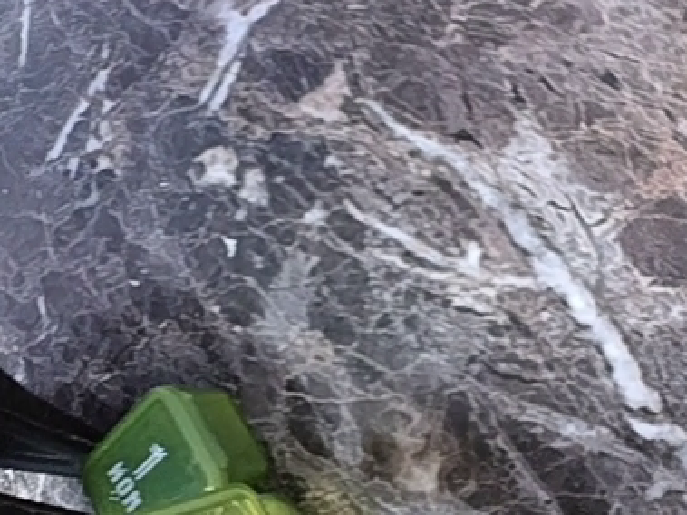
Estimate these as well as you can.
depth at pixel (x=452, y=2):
14 centimetres
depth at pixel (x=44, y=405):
14 centimetres
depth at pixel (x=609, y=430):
11 centimetres
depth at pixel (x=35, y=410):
14 centimetres
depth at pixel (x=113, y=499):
13 centimetres
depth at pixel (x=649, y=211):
11 centimetres
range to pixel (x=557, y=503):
11 centimetres
